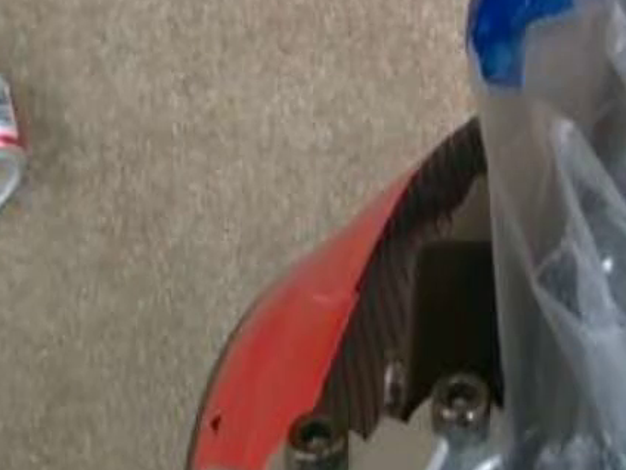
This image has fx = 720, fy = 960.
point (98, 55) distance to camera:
48 centimetres.
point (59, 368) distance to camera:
43 centimetres.
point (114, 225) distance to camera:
45 centimetres.
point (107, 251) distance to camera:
45 centimetres.
